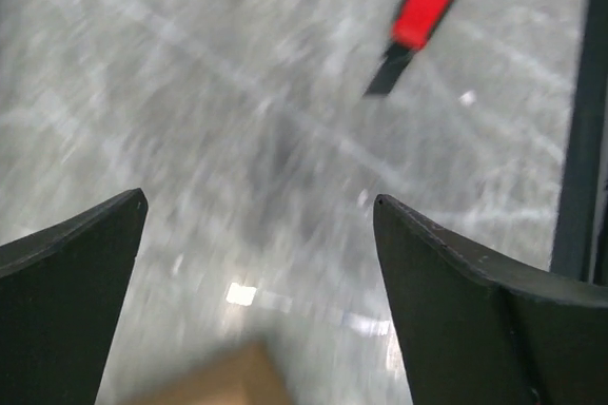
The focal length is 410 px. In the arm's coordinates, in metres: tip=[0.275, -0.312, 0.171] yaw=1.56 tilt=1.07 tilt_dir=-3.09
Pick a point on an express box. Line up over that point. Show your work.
Express box: pixel (243, 379)
Spot straight below the gripper: (288, 218)
Gap right in the picture ≈ -0.018 m
Gap up in the picture ≈ -0.088 m
Picture right, in the arm's axes = (cos(yaw), sin(yaw)) = (cos(1.56), sin(1.56)) = (0.011, 1.000)
Picture up, in the arm's axes = (-sin(yaw), cos(yaw)) = (-1.000, 0.011)
Move = gap right × picture right + gap up × picture up = -0.018 × (0.011, 1.000) + (-0.088) × (-1.000, 0.011) = (0.088, -0.019) m
Goal = tip + move = (0.275, -0.312) + (0.088, -0.019) = (0.363, -0.331) m
Length of the move = √(0.088² + (-0.019)²) = 0.090 m
Lined up before the move (within 0.02 m)? 0.090 ≥ 0.02, so no
